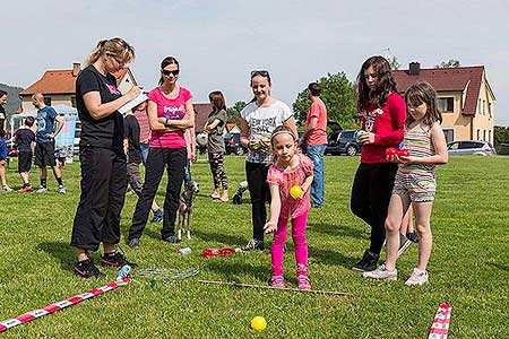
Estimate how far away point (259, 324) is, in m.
4.035
